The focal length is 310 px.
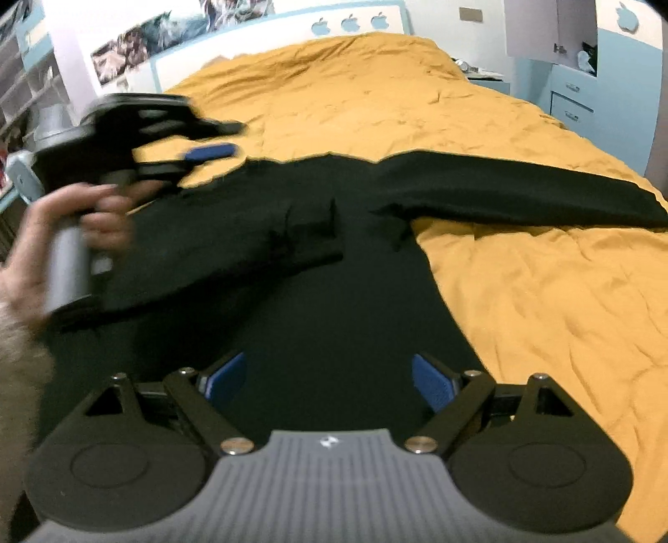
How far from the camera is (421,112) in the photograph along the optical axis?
25.72 inches

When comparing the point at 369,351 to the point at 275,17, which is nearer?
the point at 369,351

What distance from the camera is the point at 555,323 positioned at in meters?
0.20

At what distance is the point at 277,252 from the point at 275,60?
4.338 ft

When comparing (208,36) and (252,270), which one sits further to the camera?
(208,36)

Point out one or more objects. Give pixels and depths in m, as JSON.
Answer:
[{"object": "blue-and-white headboard", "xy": [292, 38], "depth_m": 1.338}, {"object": "yellow bed", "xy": [542, 292], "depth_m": 0.230}]

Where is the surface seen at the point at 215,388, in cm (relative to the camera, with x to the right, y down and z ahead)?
(-3.9, 3.6, 9.4)

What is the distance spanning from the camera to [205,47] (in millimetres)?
1314

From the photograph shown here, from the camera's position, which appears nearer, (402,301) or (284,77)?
(402,301)

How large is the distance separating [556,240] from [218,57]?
1876 millimetres

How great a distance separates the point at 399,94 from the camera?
0.82 metres

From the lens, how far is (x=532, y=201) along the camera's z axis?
0.984ft

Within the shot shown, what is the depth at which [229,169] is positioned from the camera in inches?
22.88

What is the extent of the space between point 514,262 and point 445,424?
0.831 feet

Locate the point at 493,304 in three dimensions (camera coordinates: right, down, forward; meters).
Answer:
(0.133, 0.020, 0.234)

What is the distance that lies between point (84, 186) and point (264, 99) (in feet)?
3.74

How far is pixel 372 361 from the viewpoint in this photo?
0.696ft

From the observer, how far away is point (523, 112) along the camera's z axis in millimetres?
604
